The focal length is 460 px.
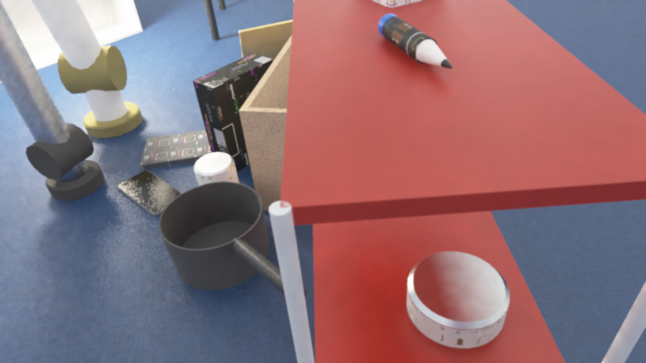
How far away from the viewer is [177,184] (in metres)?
0.984

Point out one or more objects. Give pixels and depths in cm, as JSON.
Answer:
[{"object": "pot", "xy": [215, 226], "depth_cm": 85.9}, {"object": "can", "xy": [457, 299], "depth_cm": 37.9}, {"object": "book", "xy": [174, 150], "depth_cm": 106.8}, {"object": "marker", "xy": [412, 41], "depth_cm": 32.3}]

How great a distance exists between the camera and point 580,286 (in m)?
0.697

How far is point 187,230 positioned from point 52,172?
33.4cm

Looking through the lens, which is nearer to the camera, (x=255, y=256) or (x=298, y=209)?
(x=298, y=209)

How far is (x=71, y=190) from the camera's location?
0.945 meters

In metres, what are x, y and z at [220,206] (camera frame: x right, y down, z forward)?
(-0.190, 0.046, 0.846)

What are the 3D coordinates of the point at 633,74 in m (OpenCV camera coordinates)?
(0.842, -0.290, 1.235)

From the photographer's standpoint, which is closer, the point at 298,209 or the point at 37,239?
the point at 298,209

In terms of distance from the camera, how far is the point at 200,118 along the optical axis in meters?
1.212

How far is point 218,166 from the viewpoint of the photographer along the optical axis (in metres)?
0.831

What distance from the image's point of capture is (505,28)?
371 millimetres

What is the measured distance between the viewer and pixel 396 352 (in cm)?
38.4

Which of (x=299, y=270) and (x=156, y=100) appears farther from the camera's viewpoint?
(x=156, y=100)

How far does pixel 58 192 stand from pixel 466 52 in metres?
0.901

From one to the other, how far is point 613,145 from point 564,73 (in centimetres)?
8.7

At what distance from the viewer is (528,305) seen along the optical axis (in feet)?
1.350

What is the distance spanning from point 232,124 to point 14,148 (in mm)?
633
